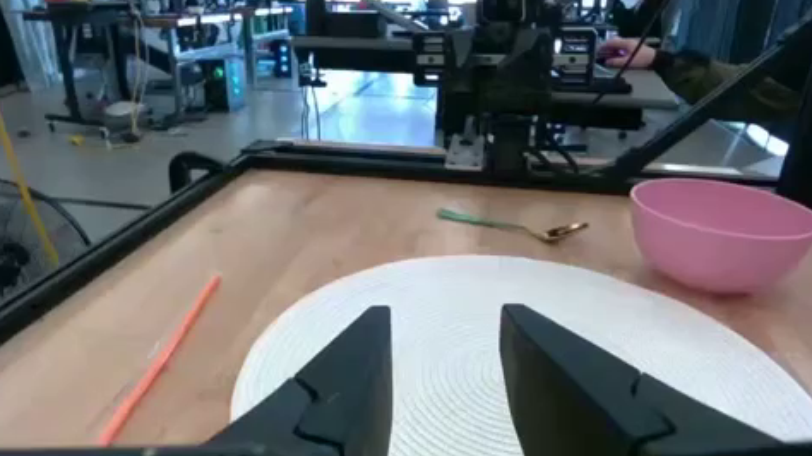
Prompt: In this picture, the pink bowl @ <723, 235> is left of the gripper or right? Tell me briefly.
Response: Right, no doubt.

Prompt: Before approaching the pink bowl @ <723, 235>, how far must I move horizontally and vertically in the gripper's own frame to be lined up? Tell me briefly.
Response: It's 24.8 centimeters right and 9.7 centimeters down.

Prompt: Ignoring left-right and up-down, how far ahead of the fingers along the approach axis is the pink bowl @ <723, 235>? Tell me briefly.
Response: About 30.7 centimeters.

